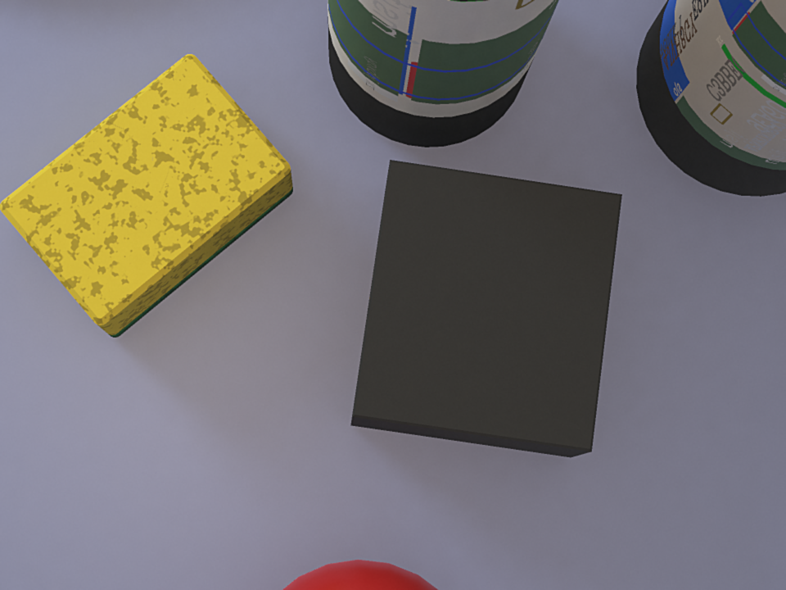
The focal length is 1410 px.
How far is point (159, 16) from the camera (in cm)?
53.5
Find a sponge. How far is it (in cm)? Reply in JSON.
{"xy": [150, 196], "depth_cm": 48.7}
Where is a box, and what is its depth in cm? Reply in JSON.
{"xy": [488, 310], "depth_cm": 47.7}
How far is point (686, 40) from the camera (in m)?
0.465
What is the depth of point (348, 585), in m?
0.446
